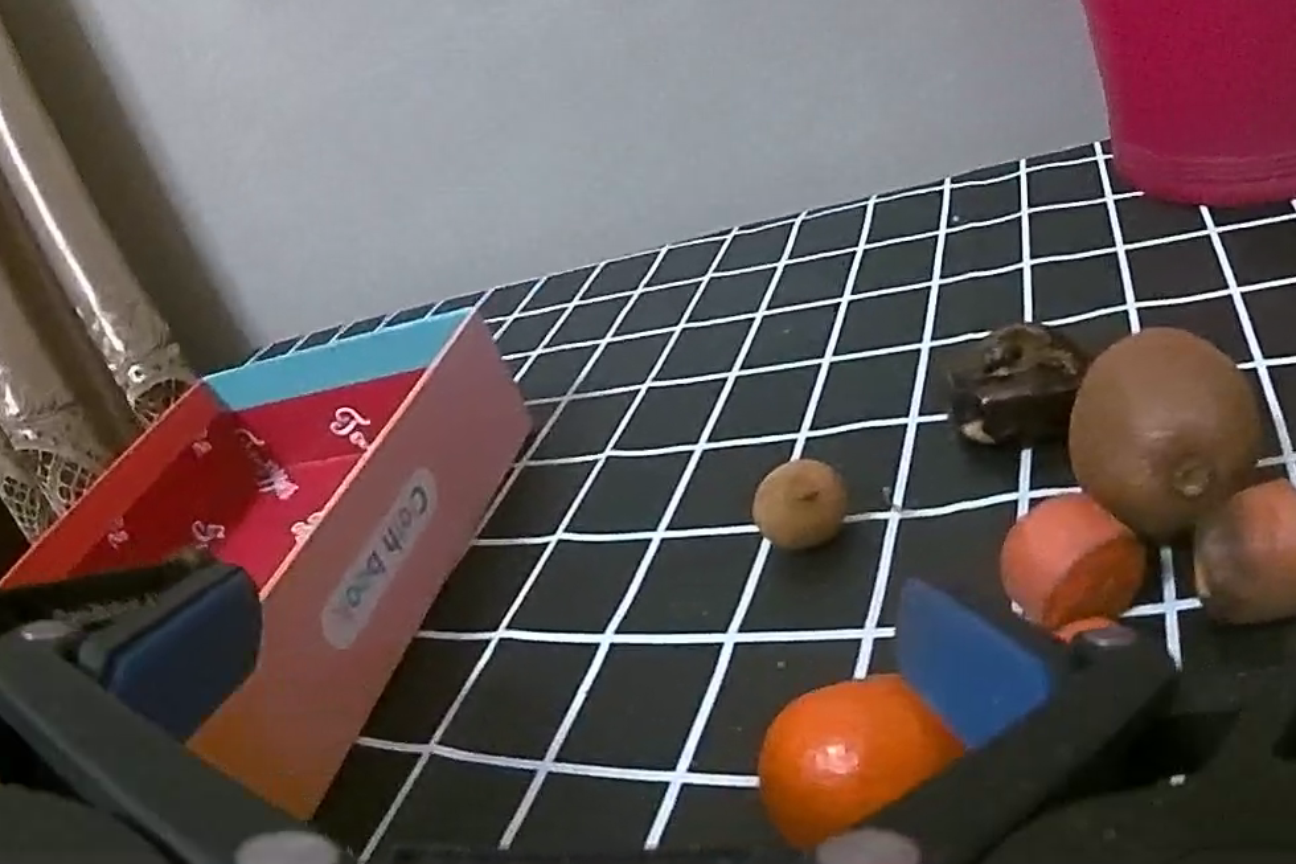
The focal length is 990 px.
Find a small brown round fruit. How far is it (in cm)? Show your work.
Location: (799, 500)
Opposite edges: (756, 527), (845, 483)
Span in pixels = √((845 − 756)² + (527 − 483)²) = 99 px
Real span ≈ 2.8 cm
Depth = focal length × real span ÷ span in pixels = 990 × 2.8 ÷ 99 = 28.0 cm
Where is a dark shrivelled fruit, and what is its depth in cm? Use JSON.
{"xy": [1014, 379], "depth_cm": 26.5}
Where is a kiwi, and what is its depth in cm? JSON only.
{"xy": [1163, 432], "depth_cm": 19.8}
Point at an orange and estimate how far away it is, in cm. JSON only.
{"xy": [849, 756], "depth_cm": 16.7}
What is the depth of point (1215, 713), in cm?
7.1
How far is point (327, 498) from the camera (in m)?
0.431
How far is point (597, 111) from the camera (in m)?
0.558
